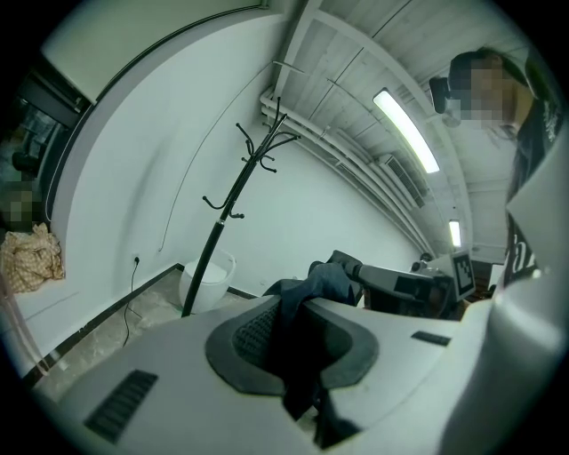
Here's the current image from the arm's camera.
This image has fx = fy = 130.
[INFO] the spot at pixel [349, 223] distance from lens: 2.277 meters.
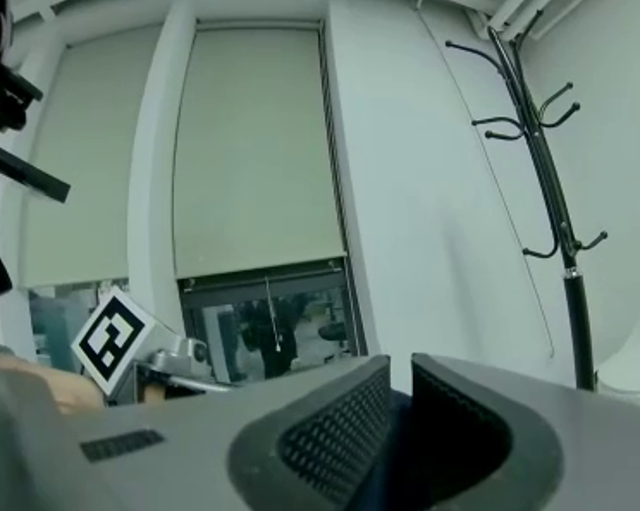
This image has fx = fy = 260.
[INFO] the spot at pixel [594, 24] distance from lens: 0.623 meters.
